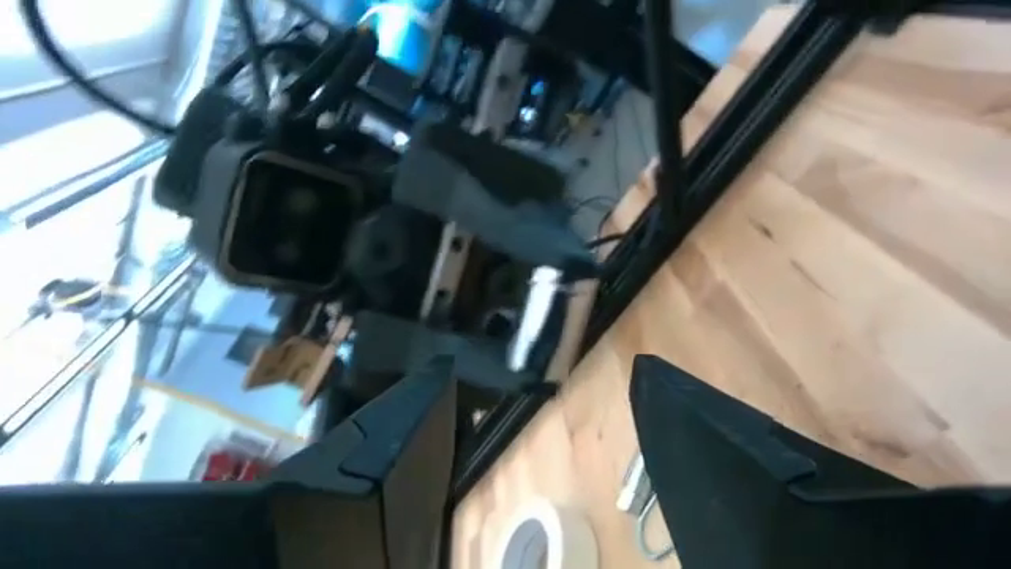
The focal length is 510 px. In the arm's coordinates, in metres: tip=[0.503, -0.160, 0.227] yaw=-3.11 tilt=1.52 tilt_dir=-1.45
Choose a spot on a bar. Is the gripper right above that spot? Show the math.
Bar: pixel (541, 318)
Spot straight below the gripper: below the image
Error right in the image ≈ 0.003 m
Error up in the image ≈ 0.015 m
Image right, in the arm's axes = (cos(yaw), sin(yaw)) = (cos(-3.11), sin(-3.11)) = (-1.000, -0.032)
Image up, in the arm's axes = (-sin(yaw), cos(yaw)) = (0.032, -1.000)
Move = error right × image right + error up × image up = 0.003 × (-1.000, -0.032) + 0.015 × (0.032, -1.000) = (-0.003, -0.015) m
Goal = tip + move = (0.503, -0.160) + (-0.003, -0.015) = (0.500, -0.175) m
Length of the move = √((-0.003)² + (-0.015)²) = 0.015 m
Lined up (within 0.02 m)? 0.015 < 0.02, so yes
